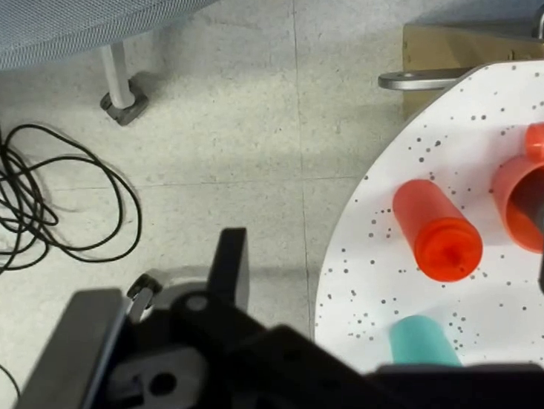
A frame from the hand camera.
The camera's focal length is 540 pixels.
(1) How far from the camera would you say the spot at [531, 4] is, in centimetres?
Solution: Close to 80.9 centimetres.
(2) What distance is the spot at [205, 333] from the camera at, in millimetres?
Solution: Looks like 105 millimetres.
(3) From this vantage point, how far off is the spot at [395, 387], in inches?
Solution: Close to 3.3 inches.
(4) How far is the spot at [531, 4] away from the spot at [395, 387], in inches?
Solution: My estimate is 34.9 inches.
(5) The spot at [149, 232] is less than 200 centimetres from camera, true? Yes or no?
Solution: yes
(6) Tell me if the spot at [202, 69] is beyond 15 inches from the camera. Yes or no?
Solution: yes
